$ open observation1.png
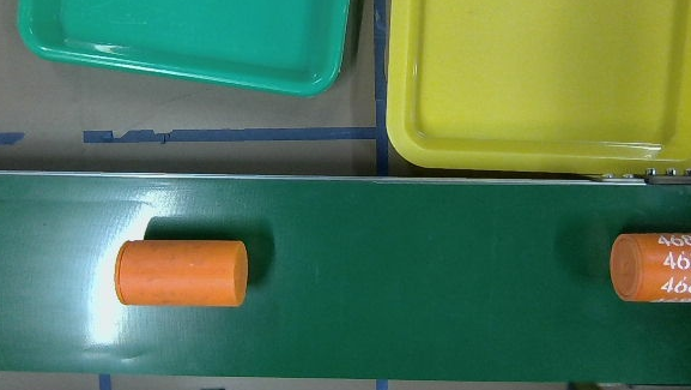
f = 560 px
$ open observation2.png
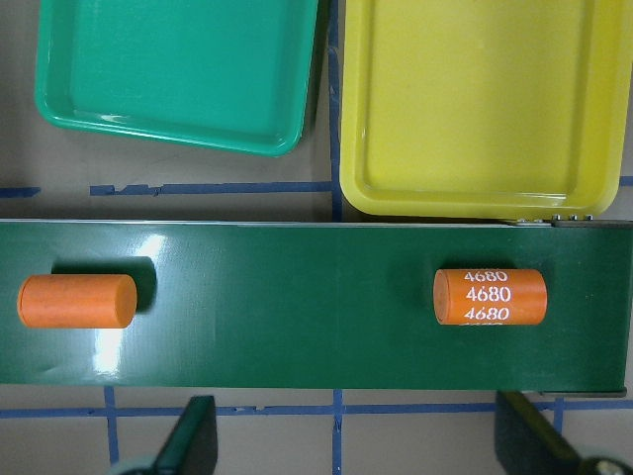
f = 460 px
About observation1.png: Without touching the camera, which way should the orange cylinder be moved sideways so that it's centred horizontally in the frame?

right

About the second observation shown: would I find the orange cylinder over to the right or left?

right

